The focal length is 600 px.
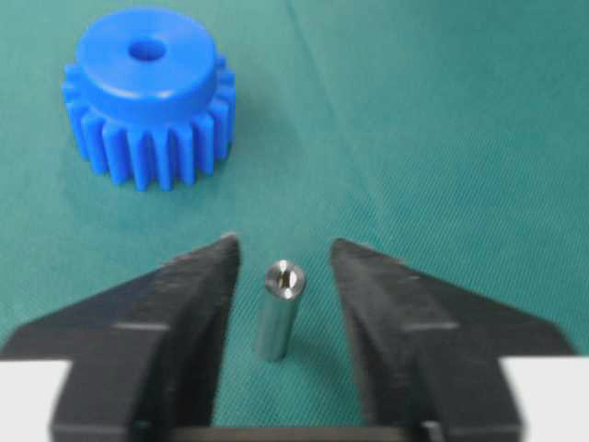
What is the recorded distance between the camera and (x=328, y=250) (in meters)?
0.230

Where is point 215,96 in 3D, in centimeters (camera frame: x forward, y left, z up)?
(22.6, 2.8, 5.0)

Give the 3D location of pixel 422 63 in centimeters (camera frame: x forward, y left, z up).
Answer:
(29.8, -6.6, 8.3)

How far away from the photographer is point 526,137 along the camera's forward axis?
0.277 m

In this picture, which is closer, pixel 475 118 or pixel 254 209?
pixel 254 209

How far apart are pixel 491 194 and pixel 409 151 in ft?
0.130

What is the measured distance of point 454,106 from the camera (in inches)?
11.14

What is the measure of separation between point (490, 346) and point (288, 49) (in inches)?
9.40

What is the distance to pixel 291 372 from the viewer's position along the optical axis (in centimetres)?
20.1

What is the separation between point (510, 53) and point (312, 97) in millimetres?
114

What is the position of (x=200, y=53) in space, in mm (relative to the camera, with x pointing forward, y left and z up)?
(218, 33, 64)

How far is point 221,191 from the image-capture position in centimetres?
24.0

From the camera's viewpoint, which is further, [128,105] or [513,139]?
[513,139]

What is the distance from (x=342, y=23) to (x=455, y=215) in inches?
4.91

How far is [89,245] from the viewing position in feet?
0.719

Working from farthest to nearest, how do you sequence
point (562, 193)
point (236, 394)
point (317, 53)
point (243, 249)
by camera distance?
point (317, 53)
point (562, 193)
point (243, 249)
point (236, 394)

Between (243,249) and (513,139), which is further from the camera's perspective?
(513,139)

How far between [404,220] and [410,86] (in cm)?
8.0

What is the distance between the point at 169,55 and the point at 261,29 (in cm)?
9.5

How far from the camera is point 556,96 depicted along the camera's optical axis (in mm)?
296

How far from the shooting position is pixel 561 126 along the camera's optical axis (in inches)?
11.17

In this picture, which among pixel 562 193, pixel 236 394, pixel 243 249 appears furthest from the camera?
pixel 562 193

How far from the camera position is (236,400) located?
194 millimetres
